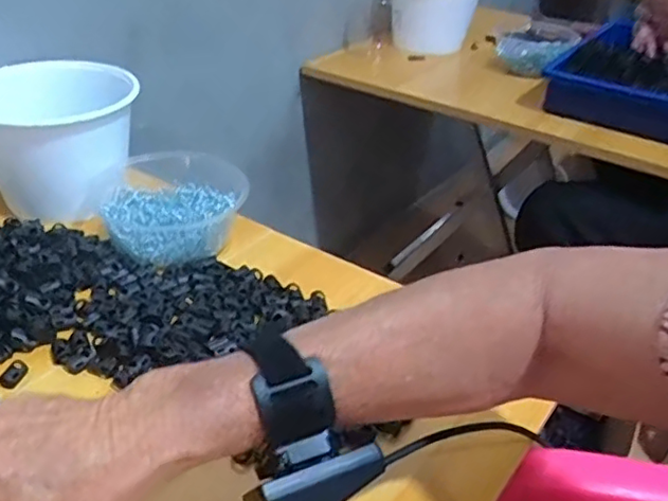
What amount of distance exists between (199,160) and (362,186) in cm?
104.2

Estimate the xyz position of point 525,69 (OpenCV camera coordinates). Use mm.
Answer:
(302, -286, 1078)

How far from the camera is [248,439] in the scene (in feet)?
0.956

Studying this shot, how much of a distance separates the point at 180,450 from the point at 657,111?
795 mm

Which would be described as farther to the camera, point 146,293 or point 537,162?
point 537,162

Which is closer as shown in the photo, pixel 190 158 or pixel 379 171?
pixel 190 158

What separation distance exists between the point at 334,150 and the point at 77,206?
101.7cm

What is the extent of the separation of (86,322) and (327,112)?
1.065 meters

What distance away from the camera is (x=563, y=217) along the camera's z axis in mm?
978

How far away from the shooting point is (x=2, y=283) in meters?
0.491

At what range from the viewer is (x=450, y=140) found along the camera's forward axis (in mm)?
1453

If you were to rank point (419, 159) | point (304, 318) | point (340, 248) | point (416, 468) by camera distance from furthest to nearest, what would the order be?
point (340, 248)
point (419, 159)
point (304, 318)
point (416, 468)

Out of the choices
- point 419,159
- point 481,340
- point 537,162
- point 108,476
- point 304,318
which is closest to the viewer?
point 108,476

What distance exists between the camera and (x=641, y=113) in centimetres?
87.7

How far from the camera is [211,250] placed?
0.570 m

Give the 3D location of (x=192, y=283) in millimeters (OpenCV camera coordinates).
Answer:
(-120, 28, 529)

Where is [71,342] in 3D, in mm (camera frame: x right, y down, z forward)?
(-197, 69, 461)

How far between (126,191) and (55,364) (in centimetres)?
21.7

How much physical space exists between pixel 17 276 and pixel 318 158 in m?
1.145

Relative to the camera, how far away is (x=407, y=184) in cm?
161.3

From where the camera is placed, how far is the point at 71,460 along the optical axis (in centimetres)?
26.5

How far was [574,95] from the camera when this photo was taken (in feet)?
2.977
